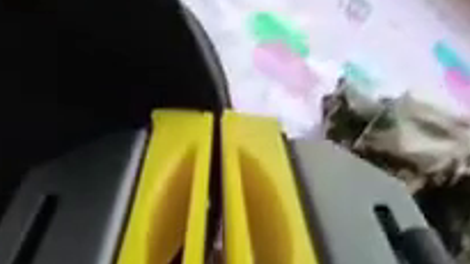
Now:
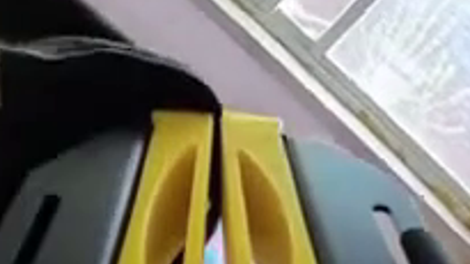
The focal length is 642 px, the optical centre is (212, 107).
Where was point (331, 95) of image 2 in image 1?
out of view
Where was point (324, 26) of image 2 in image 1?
out of view
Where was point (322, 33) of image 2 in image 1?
out of view
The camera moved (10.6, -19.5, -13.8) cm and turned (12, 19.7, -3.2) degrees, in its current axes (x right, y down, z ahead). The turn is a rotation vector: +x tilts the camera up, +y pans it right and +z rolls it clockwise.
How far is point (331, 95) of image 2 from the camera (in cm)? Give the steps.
In image 1: out of view, so can't triangulate
Depth ≈ 255.1 cm
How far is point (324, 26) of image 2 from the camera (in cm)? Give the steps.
In image 1: out of view, so can't triangulate
Depth ≈ 269.6 cm
